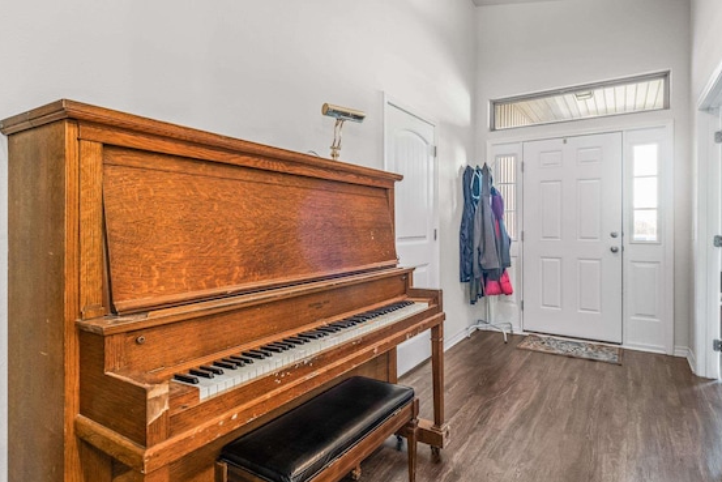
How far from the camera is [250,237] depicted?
56.9 inches

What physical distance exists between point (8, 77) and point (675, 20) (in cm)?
464

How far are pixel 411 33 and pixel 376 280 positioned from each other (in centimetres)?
227

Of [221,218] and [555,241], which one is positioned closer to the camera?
[221,218]

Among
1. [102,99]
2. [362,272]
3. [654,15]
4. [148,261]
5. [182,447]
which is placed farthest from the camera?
[654,15]

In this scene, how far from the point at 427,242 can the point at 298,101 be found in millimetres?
1716

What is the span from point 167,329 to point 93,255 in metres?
0.26

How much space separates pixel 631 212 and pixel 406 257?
228 centimetres

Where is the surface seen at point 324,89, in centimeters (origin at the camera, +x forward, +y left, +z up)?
(237, 20, 87)

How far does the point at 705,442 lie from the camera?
2152mm

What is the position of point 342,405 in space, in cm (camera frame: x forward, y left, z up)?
(159, 6, -61)

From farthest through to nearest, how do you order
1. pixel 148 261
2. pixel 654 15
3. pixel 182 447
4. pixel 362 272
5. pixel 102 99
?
pixel 654 15 → pixel 362 272 → pixel 102 99 → pixel 148 261 → pixel 182 447

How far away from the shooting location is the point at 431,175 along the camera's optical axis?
3557mm

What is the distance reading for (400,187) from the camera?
3079 millimetres

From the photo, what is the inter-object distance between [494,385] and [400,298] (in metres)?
1.40

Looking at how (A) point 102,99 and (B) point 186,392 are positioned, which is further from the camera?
(A) point 102,99

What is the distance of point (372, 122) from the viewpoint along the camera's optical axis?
277 centimetres

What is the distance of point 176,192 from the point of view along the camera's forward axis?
4.12 ft

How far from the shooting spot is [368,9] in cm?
272

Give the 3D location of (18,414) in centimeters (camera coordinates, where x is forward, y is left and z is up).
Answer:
(122, 94, -48)

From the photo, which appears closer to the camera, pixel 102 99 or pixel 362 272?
pixel 102 99

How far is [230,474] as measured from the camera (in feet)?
4.45

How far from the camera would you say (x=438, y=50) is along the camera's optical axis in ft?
12.0
